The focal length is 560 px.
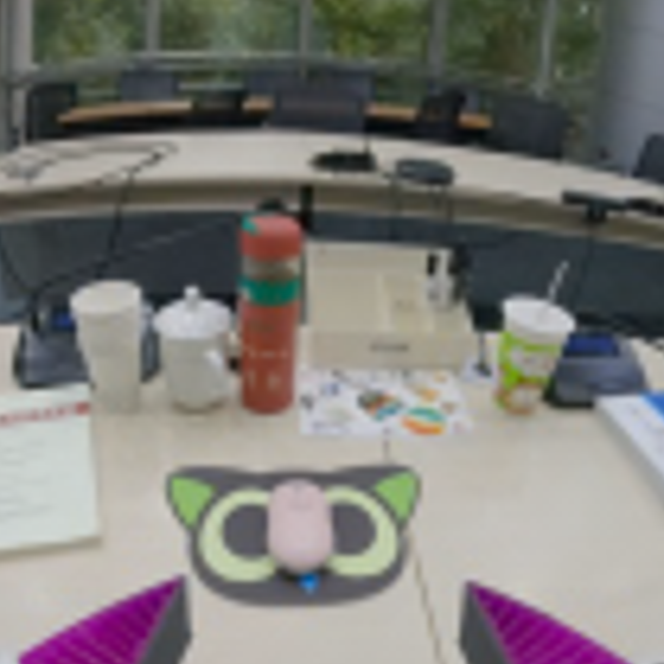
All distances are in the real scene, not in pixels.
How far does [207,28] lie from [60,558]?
516.0 cm

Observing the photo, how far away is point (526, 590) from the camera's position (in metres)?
0.444

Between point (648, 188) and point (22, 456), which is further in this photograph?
point (648, 188)

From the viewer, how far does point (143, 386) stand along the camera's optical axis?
670 millimetres

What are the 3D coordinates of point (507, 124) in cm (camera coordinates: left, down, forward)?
(-106.0, -128.0, 312.7)

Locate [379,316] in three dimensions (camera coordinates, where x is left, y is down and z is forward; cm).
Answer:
(-6.5, -2.3, 75.9)

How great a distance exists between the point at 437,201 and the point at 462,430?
1.241 meters

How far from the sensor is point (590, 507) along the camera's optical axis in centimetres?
54.1

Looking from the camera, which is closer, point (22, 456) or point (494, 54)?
point (22, 456)

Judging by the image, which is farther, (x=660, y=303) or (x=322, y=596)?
(x=660, y=303)

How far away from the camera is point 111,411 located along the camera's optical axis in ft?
2.029

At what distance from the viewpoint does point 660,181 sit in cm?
324.4

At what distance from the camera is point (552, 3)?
15.856 feet

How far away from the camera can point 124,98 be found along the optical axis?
4073 mm

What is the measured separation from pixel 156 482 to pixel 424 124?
108.26 inches

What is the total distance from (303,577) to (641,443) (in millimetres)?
447

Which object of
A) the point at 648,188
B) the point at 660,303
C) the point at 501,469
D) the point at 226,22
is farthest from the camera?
the point at 226,22

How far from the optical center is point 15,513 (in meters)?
0.449

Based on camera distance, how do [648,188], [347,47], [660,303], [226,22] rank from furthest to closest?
[347,47], [226,22], [648,188], [660,303]

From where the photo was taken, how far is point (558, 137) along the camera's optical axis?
306.2 centimetres

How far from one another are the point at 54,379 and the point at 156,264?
4.644 ft

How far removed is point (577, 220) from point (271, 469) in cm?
167.6

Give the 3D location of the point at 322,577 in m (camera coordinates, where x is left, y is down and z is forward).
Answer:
(0.008, 0.208, 0.444)
